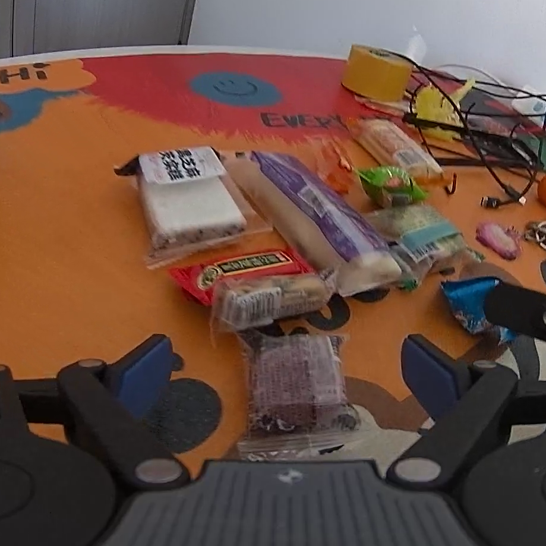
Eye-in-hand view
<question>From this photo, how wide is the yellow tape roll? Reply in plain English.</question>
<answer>A gripper closing on the yellow tape roll needs an opening of about 7.8 cm.</answer>
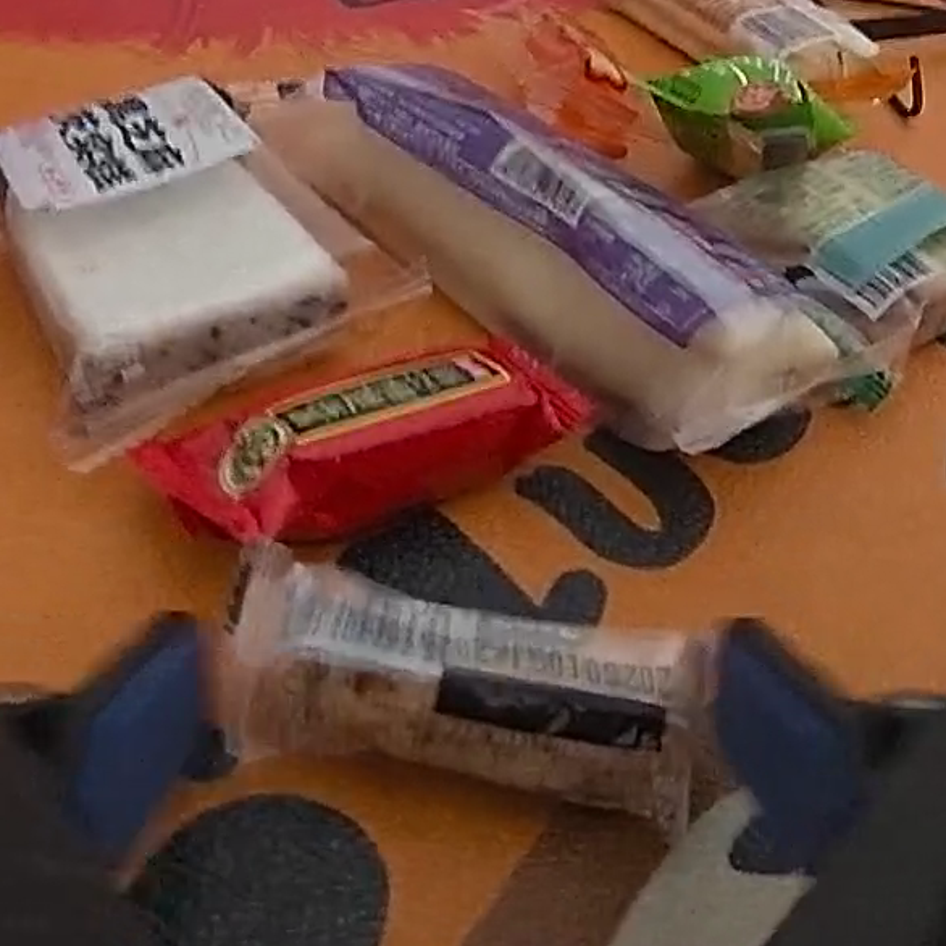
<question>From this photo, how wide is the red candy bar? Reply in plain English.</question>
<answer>A gripper closing on the red candy bar needs an opening of about 2.3 cm.</answer>
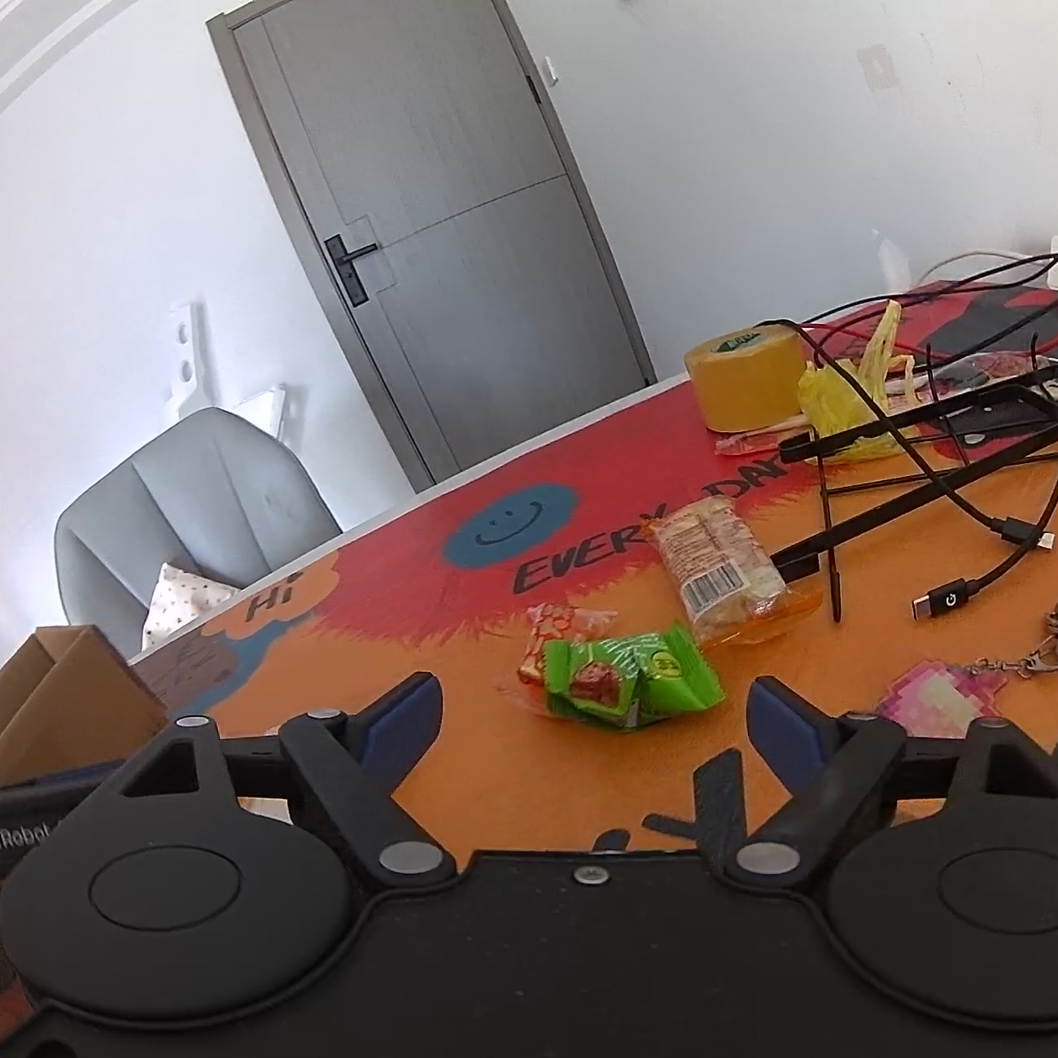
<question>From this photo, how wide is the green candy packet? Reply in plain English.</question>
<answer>A gripper closing on the green candy packet needs an opening of about 3.3 cm.</answer>
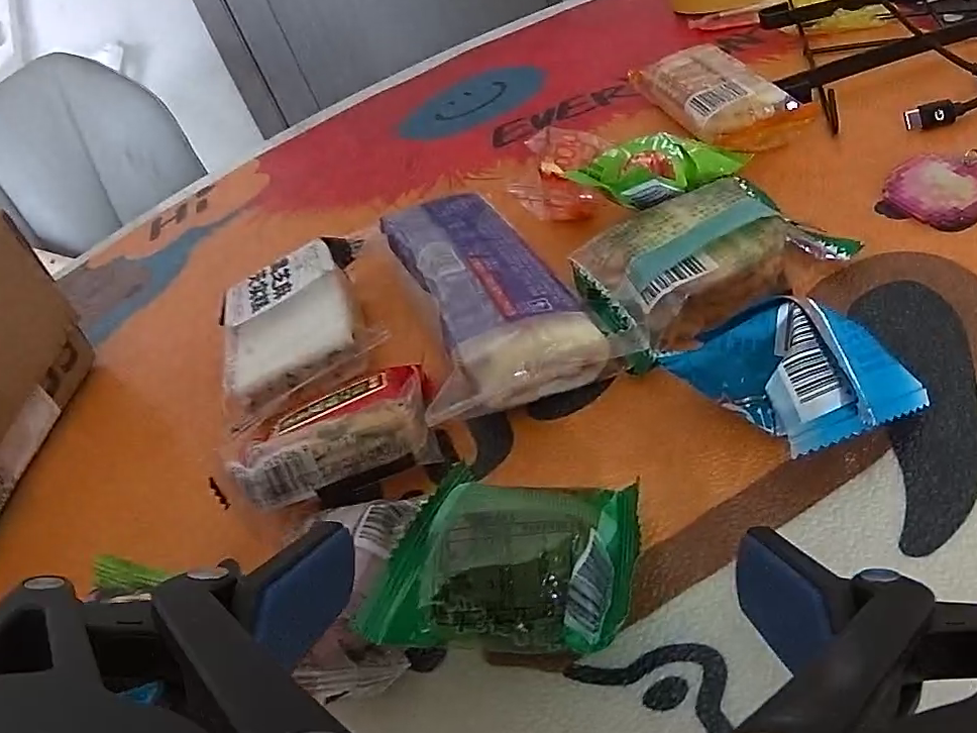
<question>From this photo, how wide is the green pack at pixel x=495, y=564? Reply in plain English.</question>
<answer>A gripper closing on the green pack at pixel x=495, y=564 needs an opening of about 3.4 cm.</answer>
